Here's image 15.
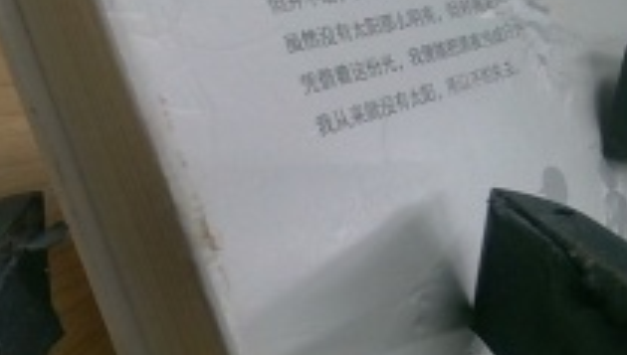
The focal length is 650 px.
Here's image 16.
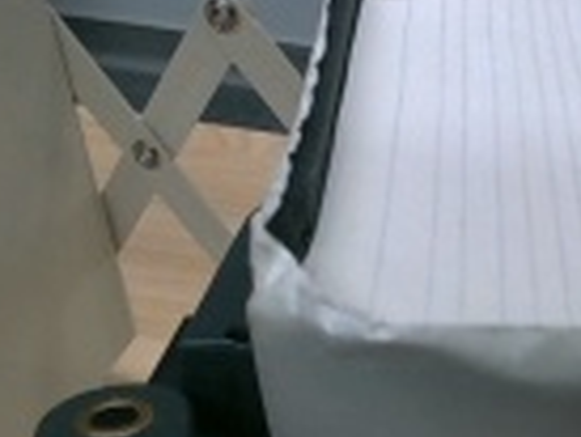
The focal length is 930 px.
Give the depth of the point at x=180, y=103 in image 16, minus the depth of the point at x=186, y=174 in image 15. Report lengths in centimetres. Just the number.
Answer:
18.8
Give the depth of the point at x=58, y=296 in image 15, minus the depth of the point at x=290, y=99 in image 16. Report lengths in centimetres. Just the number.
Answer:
-8.5
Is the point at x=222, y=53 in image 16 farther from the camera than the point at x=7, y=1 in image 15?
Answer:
Yep.
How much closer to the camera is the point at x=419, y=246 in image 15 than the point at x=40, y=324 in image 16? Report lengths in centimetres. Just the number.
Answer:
18.2
